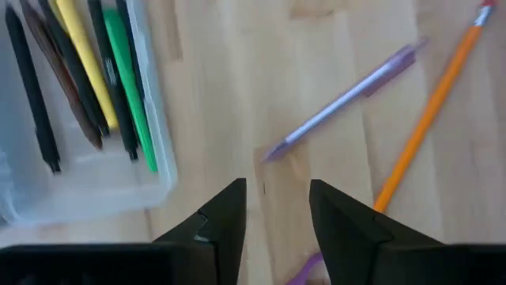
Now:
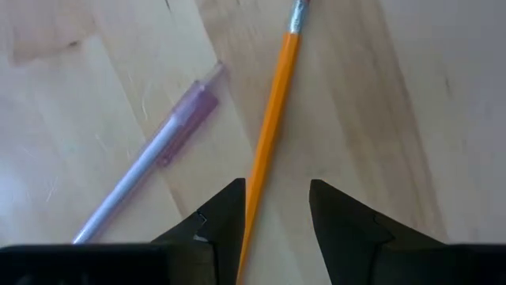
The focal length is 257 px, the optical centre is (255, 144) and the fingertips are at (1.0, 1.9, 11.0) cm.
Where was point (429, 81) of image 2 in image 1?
out of view
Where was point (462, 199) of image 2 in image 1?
out of view
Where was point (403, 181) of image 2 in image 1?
out of view
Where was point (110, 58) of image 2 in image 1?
[350, 25]
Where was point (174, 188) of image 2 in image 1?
[366, 115]
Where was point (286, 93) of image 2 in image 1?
[463, 64]
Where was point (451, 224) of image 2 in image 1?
out of view
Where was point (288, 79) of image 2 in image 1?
[466, 55]
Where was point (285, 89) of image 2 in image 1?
[465, 61]
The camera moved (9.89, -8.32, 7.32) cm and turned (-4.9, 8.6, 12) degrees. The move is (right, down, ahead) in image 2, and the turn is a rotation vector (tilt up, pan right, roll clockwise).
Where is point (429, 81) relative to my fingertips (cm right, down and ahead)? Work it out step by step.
Same point in image 1: out of view, so can't triangulate
Estimated depth ~ 14.8 cm
Right of the camera ~ 10.2 cm
Down from the camera ~ -3.7 cm
Offset = (right, down, depth) - fingertips = (10.2, -3.7, 14.8) - (1.0, 1.9, 11.0) = (9.2, -5.6, 3.8) cm
Would closing now pinch that exact spot? no
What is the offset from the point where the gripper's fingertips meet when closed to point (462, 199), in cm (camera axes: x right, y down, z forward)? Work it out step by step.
Same point in image 1: out of view, so can't triangulate
Estimated depth ~ 15.9 cm
Right of the camera ~ 13.0 cm
Down from the camera ~ 3.4 cm
Offset = (right, down, depth) - fingertips = (13.0, 3.4, 15.9) - (1.0, 1.9, 11.0) = (12.0, 1.5, 4.9) cm
Would closing now pinch that exact spot? no
